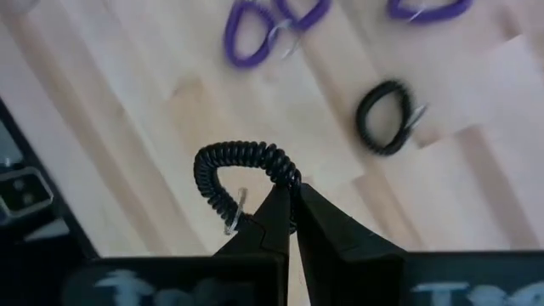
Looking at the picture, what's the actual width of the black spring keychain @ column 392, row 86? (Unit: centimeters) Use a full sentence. The real-world width of the black spring keychain @ column 392, row 86 is close to 4.8 centimeters.
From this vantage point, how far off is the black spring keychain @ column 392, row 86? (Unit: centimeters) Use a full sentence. Measured from the camera, the black spring keychain @ column 392, row 86 is 20.6 centimeters away.
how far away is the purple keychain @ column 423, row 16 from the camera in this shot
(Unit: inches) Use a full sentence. The purple keychain @ column 423, row 16 appears at a camera distance of 7.5 inches.
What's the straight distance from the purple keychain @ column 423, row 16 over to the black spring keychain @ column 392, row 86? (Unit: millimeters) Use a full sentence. A string stretched from the purple keychain @ column 423, row 16 to the black spring keychain @ column 392, row 86 would measure 50 millimeters.
